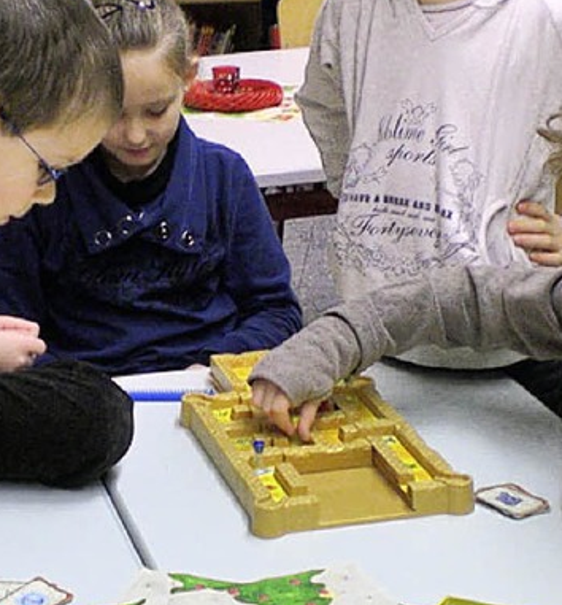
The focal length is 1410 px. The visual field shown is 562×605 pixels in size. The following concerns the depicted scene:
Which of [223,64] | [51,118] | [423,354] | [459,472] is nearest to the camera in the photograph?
[51,118]

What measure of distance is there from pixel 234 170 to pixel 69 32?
0.84m

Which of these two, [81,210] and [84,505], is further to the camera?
[81,210]

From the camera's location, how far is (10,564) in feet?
4.10

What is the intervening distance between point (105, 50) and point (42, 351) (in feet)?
1.54

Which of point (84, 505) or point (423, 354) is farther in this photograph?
point (423, 354)

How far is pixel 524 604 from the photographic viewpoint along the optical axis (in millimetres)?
1193

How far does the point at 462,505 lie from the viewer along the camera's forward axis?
1332 mm

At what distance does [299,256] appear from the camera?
13.6ft

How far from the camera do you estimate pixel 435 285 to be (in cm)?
162

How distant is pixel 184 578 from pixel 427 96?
0.78 m

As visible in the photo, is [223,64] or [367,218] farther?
[223,64]

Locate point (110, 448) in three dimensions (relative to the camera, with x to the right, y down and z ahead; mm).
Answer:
(-168, 144, 1392)

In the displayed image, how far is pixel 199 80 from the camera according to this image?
300 cm

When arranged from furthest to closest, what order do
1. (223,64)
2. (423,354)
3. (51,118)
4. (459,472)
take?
(223,64) → (423,354) → (459,472) → (51,118)

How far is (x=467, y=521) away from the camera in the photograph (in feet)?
4.33

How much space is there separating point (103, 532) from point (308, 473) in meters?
0.22

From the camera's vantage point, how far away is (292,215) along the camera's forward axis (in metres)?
2.77

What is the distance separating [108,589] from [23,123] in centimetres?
40

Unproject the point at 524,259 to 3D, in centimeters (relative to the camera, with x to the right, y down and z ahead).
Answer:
(30, -5, 175)

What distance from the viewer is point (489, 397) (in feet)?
5.32

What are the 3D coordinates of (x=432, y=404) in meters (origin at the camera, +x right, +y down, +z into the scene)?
(0.17, 0.11, 1.60)

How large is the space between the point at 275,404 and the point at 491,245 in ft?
1.37
